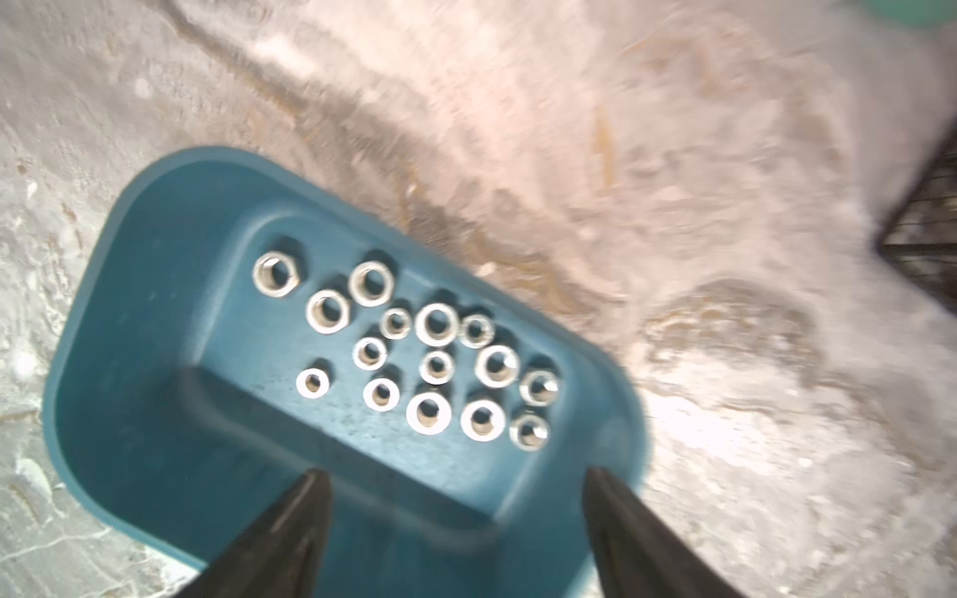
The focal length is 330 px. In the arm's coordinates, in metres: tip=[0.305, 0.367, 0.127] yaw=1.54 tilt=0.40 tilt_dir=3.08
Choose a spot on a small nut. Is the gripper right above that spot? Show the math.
Small nut: at (364, 295)
Where the gripper would land: (459, 369)
Gap right in the image: about -0.056 m
Gap up in the image: about 0.043 m
Image right, in the arm's axes = (cos(yaw), sin(yaw)) = (cos(1.54), sin(1.54)) = (0.031, 1.000)
Image up, in the arm's axes = (-sin(yaw), cos(yaw)) = (-1.000, 0.031)
Move = gap right * image right + gap up * image up = -0.056 * (0.031, 1.000) + 0.043 * (-1.000, 0.031) = (-0.045, -0.055) m
Target = tip + move = (0.305, 0.367) + (-0.045, -0.055) = (0.260, 0.312) m
Distance to move = sqrt((-0.045)^2 + (-0.055)^2) = 0.071 m
Lined up (within 0.02 m)? 0.071 >= 0.02, so no
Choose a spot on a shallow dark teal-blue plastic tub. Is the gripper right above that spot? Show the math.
Shallow dark teal-blue plastic tub: at (184, 430)
Where the gripper would land: (459, 369)
Gap right in the image: about -0.147 m
Gap up in the image: about -0.025 m
Image right, in the arm's axes = (cos(yaw), sin(yaw)) = (cos(1.54), sin(1.54)) = (0.031, 1.000)
Image up, in the arm's axes = (-sin(yaw), cos(yaw)) = (-1.000, 0.031)
Move = gap right * image right + gap up * image up = -0.147 * (0.031, 1.000) + (-0.025) * (-1.000, 0.031) = (0.020, -0.148) m
Target = tip + move = (0.305, 0.367) + (0.020, -0.148) = (0.325, 0.219) m
Distance to move = sqrt(0.020^2 + (-0.148)^2) = 0.149 m
Lined up (within 0.02 m)? 0.149 >= 0.02, so no
